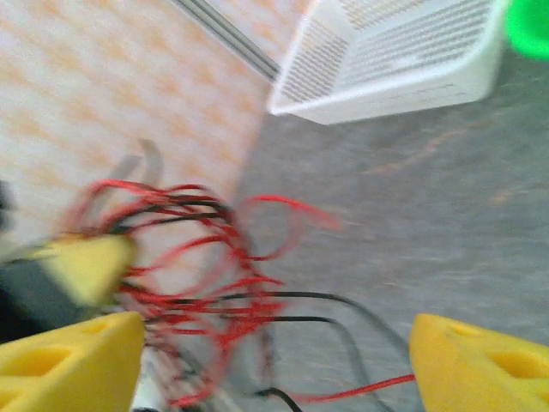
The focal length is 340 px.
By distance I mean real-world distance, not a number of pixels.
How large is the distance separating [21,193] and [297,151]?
1.663 feet

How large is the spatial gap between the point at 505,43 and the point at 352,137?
0.23 meters

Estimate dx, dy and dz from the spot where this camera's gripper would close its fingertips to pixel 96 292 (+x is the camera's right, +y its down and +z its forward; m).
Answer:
(-0.101, 0.014, 0.092)

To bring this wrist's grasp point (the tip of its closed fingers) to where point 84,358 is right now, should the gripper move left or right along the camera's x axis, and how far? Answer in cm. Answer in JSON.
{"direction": "left", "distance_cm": 3.9}

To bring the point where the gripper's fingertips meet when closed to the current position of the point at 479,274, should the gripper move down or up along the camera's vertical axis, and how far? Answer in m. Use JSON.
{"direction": "down", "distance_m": 0.034}

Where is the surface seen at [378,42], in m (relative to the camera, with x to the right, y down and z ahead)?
(0.175, -0.279, 0.578)

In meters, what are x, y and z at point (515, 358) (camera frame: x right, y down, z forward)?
(0.050, 0.033, 0.070)

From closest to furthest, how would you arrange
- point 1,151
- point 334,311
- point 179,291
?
point 334,311, point 1,151, point 179,291

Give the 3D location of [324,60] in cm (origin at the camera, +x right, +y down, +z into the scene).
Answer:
(8.5, -25.9, 60.8)

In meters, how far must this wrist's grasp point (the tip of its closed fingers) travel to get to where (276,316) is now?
0.44

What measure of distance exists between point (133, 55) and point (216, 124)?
0.749 feet

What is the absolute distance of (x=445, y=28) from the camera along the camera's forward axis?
1.562ft

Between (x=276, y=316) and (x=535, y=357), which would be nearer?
(x=535, y=357)

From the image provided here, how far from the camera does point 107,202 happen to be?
2.239 ft

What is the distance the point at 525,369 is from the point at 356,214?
1.335ft

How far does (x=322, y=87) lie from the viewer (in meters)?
0.60

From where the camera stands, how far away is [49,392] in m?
0.06

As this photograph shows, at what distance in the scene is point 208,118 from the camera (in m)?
0.80

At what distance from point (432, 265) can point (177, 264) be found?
584mm

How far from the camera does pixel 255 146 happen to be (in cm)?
77.5

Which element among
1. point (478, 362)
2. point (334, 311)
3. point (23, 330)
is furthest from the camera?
point (334, 311)

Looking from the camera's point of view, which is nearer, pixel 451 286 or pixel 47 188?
pixel 451 286

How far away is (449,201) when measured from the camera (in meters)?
0.38

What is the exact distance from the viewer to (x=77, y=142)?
64.6 cm

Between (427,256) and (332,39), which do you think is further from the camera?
(332,39)

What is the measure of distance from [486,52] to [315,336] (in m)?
0.38

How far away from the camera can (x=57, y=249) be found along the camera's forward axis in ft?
0.64
